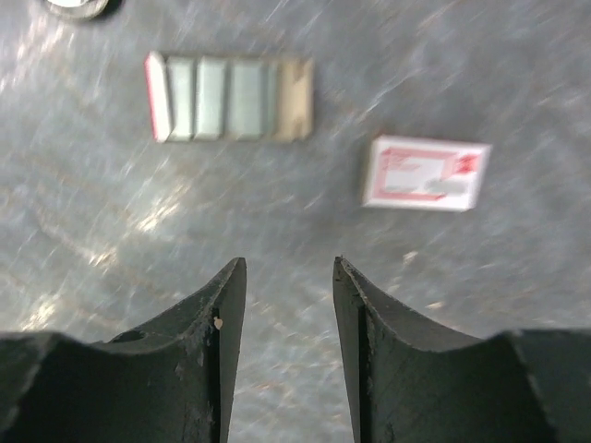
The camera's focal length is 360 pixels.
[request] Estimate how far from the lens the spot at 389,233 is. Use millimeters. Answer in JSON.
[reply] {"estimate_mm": 229}
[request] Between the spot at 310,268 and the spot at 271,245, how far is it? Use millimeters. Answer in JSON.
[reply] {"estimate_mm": 30}
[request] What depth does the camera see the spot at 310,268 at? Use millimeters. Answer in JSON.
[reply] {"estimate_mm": 229}
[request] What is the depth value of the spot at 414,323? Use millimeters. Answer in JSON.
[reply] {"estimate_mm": 82}
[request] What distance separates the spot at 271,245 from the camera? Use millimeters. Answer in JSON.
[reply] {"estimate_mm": 219}
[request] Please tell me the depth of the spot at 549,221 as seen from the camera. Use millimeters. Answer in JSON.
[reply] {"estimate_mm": 246}
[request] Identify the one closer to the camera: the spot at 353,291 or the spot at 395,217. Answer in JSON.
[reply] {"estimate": "spot at 353,291"}
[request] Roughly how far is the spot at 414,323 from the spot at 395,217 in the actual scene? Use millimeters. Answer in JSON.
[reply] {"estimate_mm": 151}
